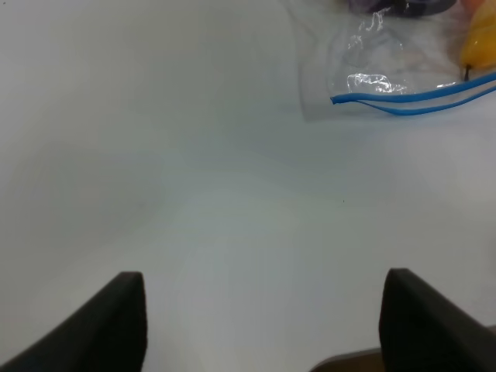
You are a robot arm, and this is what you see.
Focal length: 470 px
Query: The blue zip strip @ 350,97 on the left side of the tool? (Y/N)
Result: N
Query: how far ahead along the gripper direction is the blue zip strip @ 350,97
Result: roughly 37.8 cm
